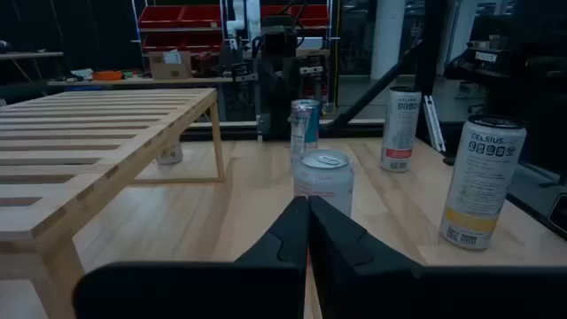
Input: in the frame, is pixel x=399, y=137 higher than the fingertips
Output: yes
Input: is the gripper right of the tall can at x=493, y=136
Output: no
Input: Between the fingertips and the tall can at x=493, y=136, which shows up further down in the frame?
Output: the fingertips
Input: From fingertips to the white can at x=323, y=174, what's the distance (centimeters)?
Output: 17.8 cm
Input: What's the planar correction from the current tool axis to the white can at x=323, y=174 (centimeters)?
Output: 2.7 cm right and 5.3 cm down
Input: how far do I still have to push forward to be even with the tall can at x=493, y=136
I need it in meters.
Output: 0.189 m
